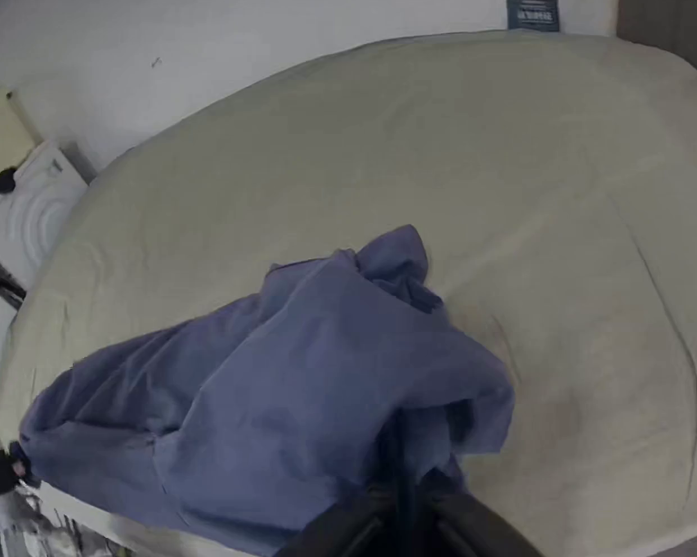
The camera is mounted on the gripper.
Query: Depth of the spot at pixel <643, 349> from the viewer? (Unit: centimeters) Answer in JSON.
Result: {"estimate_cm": 13.7}
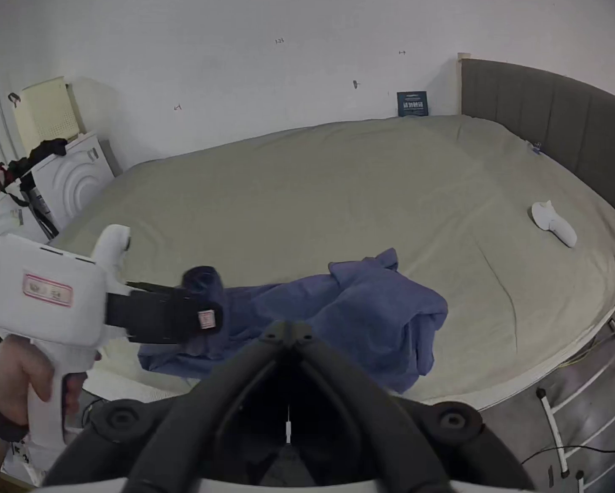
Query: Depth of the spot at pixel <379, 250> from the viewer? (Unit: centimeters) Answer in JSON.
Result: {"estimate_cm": 41.2}
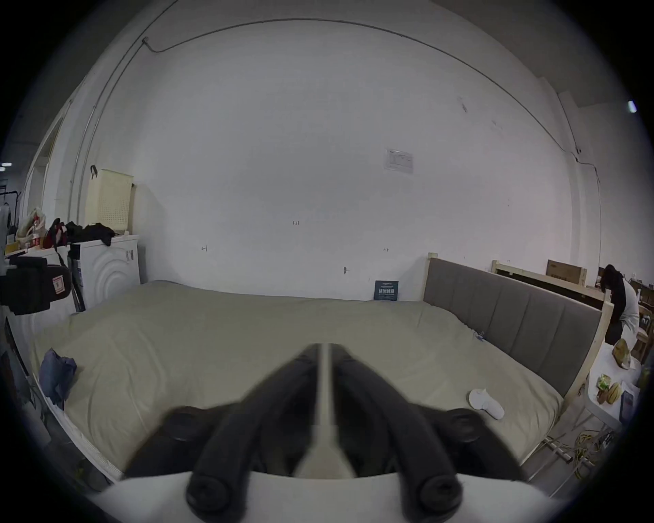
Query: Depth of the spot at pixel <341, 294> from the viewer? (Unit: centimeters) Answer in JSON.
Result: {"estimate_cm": 132.0}
